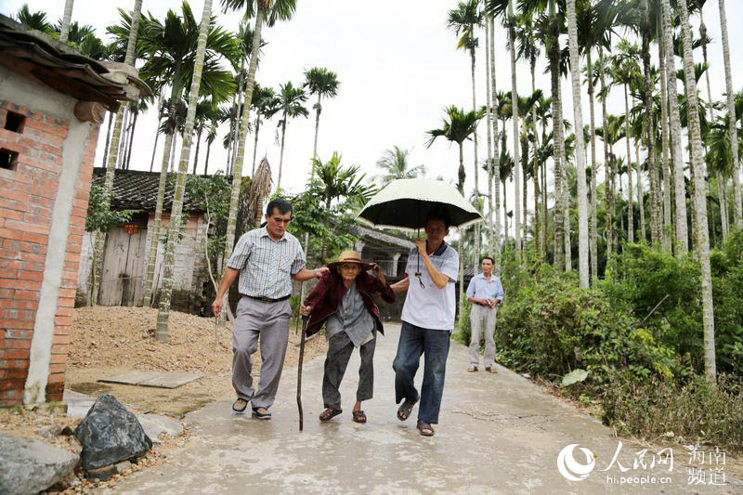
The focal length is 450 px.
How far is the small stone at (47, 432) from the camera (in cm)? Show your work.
Endpoints: (35, 431), (61, 431)
Real size ≈ 15.7 cm
Apparent size = 61 − 35 = 26 px
Distance from the camera = focal length × real size / apparent size = 450 × 15.7 / 26 = 271.7 cm
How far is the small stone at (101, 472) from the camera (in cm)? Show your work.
Endpoints: (86, 478), (117, 470)
Real size ≈ 18.7 cm
Apparent size = √((117 − 86)² + (478 − 470)²) = 32 px
Distance from the camera = focal length × real size / apparent size = 450 × 18.7 / 32 = 263.0 cm
